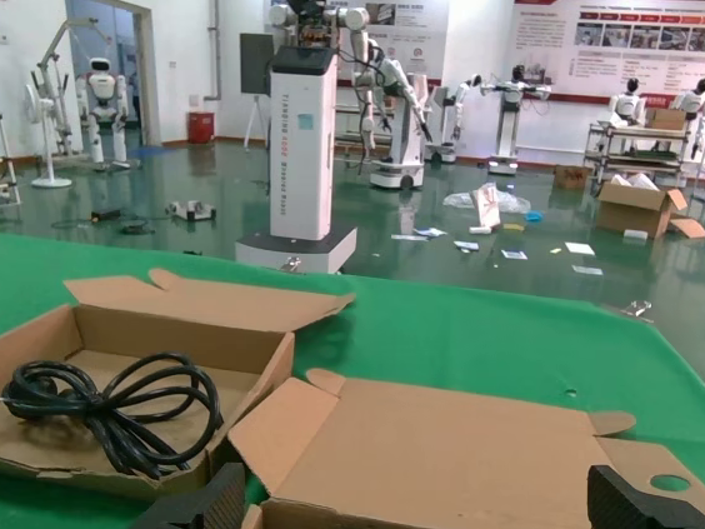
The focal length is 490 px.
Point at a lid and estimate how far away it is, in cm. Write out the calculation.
Pixel: (224, 304)
Opposite edges: (66, 281), (328, 315)
Apparent size = √((328 − 66)² + (315 − 281)²) = 264 px
Actual size ≈ 31.4 cm
Distance = focal length × actual size ÷ apparent size = 490 × 31.4 ÷ 264 = 58.3 cm
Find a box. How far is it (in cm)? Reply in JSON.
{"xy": [233, 329], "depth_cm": 50.7}
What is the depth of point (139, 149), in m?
6.467
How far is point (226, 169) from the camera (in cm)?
569.4
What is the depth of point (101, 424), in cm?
36.7
